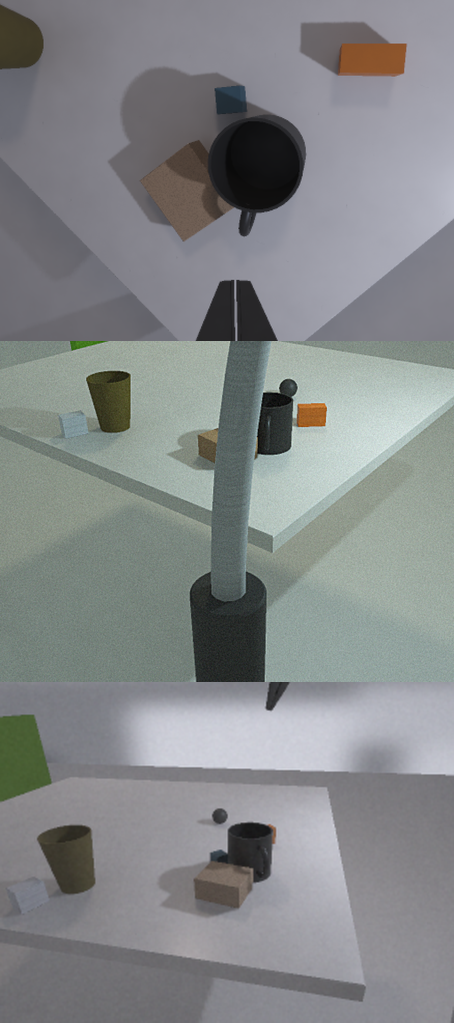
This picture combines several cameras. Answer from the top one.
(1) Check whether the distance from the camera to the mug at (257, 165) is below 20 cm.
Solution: no
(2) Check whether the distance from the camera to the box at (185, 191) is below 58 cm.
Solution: yes
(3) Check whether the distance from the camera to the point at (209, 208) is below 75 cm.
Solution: yes
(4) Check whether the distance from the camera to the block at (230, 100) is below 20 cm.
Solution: no
